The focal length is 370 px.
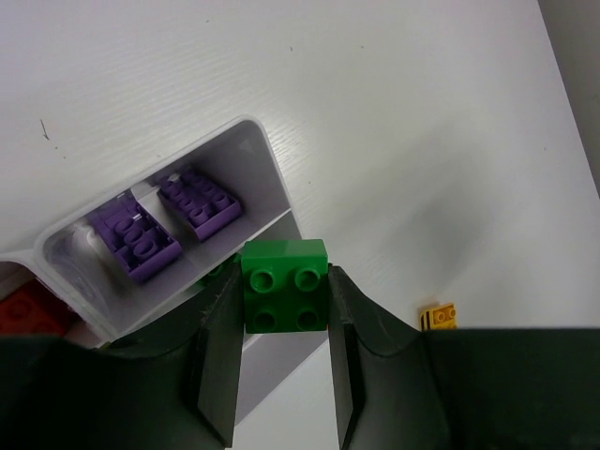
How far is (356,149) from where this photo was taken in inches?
13.17

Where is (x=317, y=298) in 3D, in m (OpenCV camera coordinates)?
(0.005, 0.027, 0.137)

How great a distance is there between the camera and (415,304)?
0.37 meters

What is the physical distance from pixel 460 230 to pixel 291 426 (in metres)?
0.26

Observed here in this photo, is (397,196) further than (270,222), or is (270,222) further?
(397,196)

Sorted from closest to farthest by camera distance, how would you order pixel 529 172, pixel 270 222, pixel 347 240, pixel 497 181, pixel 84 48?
pixel 270 222 → pixel 84 48 → pixel 347 240 → pixel 497 181 → pixel 529 172

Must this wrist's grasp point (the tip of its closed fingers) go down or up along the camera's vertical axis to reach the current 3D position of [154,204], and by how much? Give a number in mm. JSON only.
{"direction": "up", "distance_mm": 33}

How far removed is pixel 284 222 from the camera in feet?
0.65

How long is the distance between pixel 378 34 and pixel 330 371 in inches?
12.37

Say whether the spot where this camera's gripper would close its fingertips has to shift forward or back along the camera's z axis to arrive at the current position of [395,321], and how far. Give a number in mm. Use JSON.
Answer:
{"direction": "back", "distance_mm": 63}

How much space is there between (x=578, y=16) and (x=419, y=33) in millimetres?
279

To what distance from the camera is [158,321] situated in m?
0.09

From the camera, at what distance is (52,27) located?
0.751ft

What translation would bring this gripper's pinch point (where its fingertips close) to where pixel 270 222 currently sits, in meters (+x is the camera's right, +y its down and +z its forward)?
(-0.009, -0.020, 0.028)

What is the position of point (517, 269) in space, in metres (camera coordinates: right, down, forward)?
(0.259, 0.054, 0.443)

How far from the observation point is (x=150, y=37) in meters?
0.26

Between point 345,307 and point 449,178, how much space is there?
33.3cm

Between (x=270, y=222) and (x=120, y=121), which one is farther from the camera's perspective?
(x=120, y=121)

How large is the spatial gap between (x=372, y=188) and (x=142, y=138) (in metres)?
0.20

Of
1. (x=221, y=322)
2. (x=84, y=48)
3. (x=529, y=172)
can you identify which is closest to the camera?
(x=221, y=322)

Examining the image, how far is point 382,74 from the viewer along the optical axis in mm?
347

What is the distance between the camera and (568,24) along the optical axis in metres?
0.49

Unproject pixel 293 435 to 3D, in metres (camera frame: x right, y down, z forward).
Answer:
(-0.008, 0.178, 0.309)

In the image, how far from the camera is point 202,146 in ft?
0.52

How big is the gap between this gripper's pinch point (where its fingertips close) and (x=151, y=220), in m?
0.12

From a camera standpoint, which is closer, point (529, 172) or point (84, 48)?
point (84, 48)

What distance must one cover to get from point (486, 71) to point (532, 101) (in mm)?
90
